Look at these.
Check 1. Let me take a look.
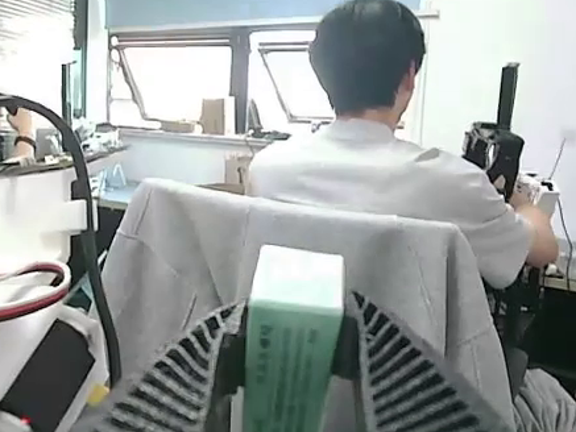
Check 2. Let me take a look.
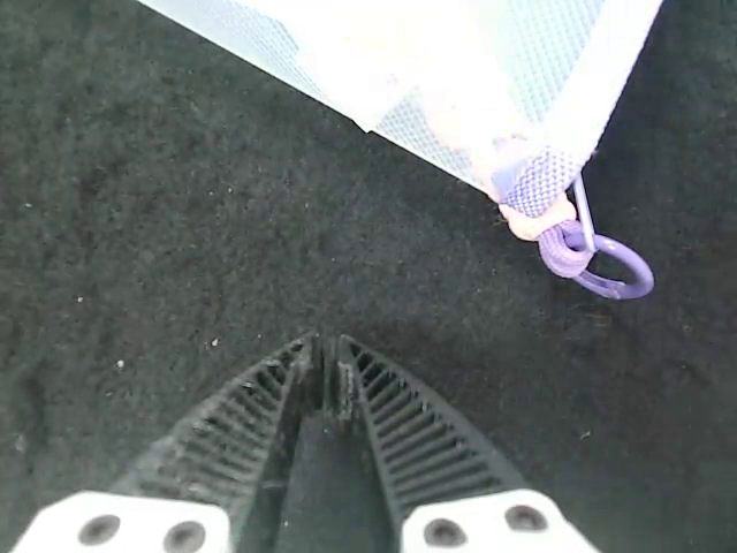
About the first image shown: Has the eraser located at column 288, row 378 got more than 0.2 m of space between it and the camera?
no
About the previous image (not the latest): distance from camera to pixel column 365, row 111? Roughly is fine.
Estimated at 0.9 m.
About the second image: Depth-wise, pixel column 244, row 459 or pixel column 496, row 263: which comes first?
Pixel column 244, row 459 is in front.
